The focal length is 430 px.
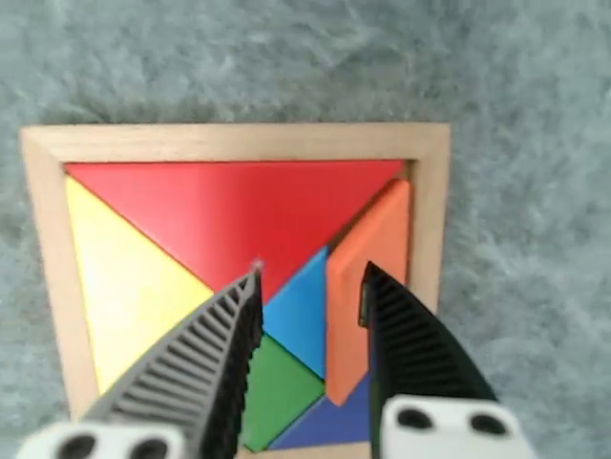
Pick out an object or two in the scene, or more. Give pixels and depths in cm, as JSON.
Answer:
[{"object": "light blue triangle", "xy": [301, 320], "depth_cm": 13.9}, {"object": "square wooden tray", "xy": [240, 141], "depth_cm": 12.3}, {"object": "yellow triangle", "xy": [125, 288], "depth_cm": 13.0}, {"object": "large red triangle", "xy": [240, 205], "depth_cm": 12.7}]

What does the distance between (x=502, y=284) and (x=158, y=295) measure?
4.65 inches

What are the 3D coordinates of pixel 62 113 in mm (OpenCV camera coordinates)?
(-69, -33, 124)

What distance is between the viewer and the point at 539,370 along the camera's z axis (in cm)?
16.8

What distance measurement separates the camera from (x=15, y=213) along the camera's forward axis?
0.128 meters

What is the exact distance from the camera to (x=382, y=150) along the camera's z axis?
0.130 meters

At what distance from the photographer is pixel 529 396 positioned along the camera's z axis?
17.0 cm

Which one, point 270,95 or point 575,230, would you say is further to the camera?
point 575,230

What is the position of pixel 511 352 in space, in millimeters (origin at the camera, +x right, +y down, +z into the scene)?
(78, 46, 164)

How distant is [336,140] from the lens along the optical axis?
127mm

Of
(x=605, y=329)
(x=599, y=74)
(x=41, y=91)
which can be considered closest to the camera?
(x=41, y=91)

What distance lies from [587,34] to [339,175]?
0.309 ft

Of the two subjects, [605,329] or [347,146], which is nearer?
[347,146]

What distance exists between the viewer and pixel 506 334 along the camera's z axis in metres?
0.161

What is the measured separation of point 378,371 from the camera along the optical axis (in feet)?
0.290

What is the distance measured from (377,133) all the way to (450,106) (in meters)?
0.029

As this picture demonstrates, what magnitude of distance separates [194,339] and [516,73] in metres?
0.126

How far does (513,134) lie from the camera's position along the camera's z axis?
0.469 ft
